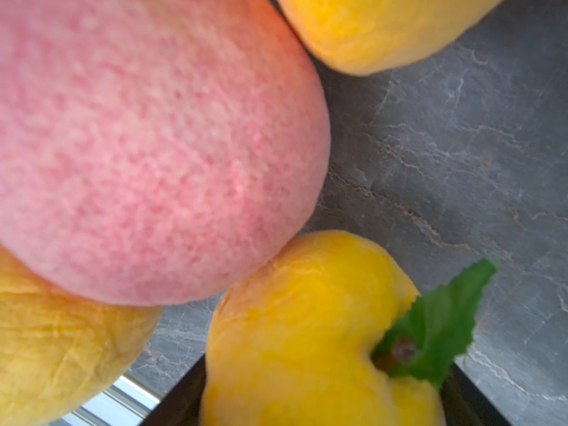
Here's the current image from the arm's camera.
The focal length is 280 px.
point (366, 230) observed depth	11.0 cm
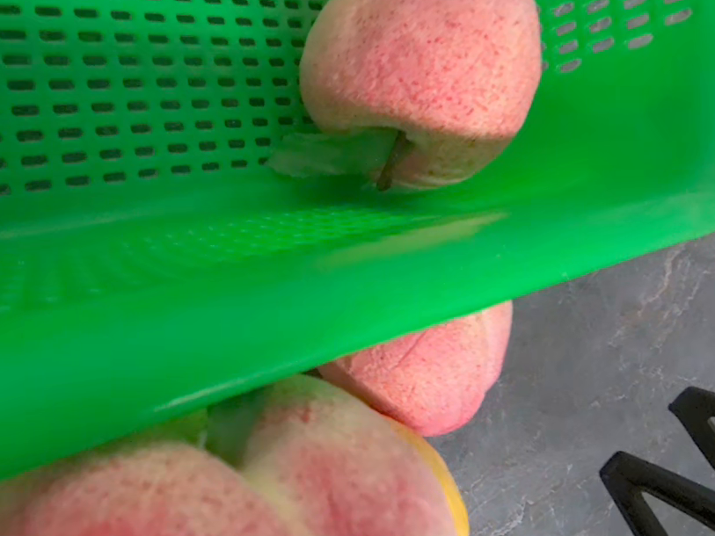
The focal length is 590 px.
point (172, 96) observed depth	18.5 cm
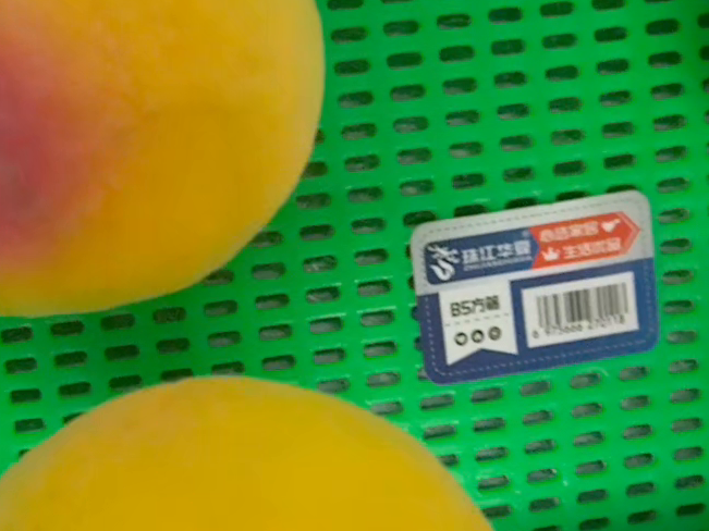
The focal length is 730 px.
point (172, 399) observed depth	8.1 cm
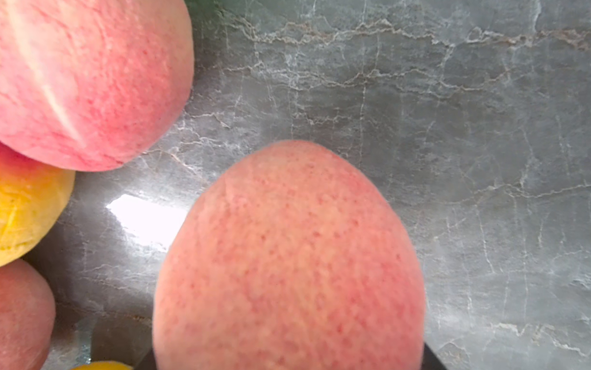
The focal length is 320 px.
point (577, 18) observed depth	13.6 cm
